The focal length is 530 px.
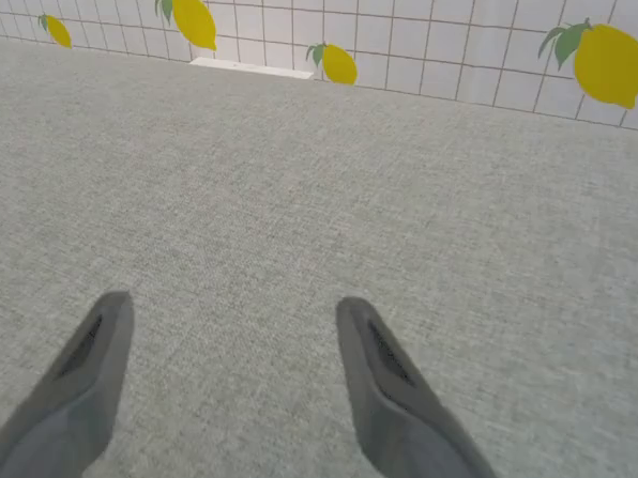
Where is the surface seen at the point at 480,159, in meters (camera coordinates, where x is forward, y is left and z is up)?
(0.214, -0.059, 0.029)

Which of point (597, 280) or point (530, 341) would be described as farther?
point (597, 280)

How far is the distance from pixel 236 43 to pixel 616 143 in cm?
72.7

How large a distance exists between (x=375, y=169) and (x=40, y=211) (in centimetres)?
12.5

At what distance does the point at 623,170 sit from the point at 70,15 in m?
1.026

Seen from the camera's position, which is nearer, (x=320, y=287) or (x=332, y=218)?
(x=320, y=287)

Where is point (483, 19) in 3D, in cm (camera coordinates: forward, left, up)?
(70.3, -19.7, 26.8)

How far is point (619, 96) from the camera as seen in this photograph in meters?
0.697

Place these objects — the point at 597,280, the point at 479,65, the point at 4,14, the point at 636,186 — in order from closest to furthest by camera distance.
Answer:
the point at 597,280 < the point at 636,186 < the point at 479,65 < the point at 4,14

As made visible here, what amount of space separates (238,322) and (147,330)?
0.081 feet

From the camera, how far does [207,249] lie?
16.3cm

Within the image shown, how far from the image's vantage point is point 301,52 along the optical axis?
0.821 m

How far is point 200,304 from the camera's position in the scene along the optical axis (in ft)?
0.471

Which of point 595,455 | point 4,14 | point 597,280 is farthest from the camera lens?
point 4,14

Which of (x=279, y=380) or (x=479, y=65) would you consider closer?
(x=279, y=380)

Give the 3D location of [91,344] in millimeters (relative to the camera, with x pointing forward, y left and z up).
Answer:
(88, 40, -19)

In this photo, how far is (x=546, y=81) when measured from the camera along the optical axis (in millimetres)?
718

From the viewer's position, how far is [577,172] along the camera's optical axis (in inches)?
8.27

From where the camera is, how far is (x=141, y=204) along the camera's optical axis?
182mm

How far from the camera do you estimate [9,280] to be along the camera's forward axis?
0.486 ft

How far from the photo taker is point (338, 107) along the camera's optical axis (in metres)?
0.254

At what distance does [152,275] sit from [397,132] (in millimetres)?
127

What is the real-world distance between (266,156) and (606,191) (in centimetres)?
11.8
